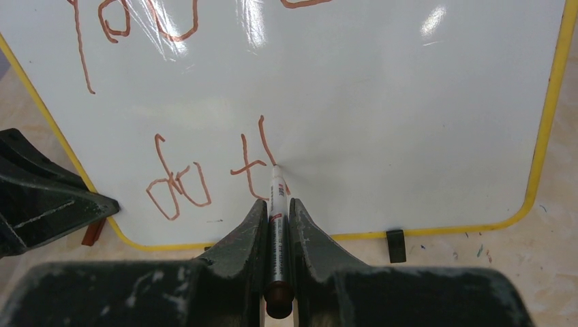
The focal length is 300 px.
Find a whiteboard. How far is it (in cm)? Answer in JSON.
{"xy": [384, 92], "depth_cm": 18.4}
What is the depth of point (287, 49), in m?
0.180
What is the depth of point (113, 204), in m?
0.260
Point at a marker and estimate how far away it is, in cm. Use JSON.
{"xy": [277, 294], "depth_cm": 8.5}
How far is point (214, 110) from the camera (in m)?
0.207
